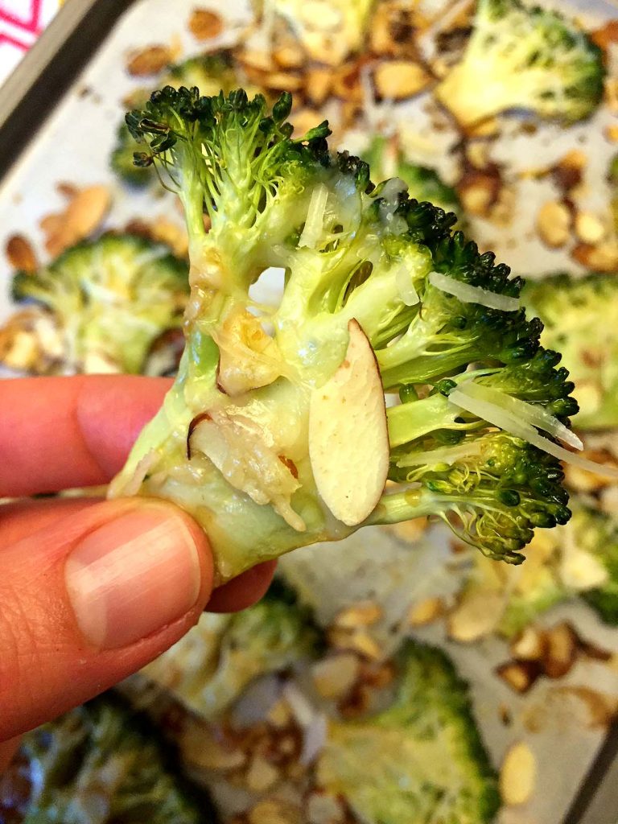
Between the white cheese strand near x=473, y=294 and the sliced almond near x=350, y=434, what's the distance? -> 18 mm
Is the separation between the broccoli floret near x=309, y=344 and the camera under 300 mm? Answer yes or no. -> yes
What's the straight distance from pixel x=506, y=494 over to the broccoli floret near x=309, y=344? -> 24 mm
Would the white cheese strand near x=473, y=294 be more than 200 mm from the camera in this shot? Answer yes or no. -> no
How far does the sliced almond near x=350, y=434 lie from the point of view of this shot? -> 102 mm
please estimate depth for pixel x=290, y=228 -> 105 mm
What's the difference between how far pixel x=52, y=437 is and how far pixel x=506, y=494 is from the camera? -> 49 mm
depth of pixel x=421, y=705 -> 153 mm
